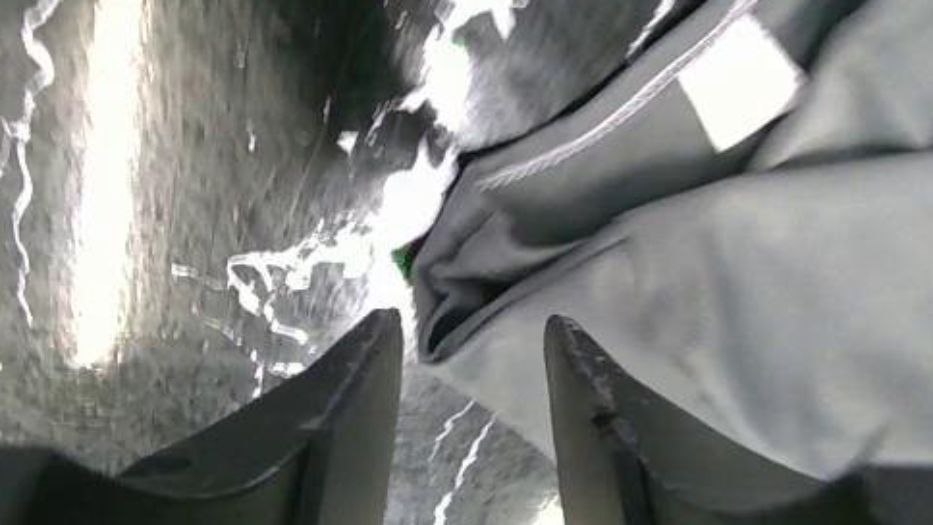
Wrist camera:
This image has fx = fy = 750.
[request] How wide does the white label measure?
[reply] 27 millimeters
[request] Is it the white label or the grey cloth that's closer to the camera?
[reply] the white label
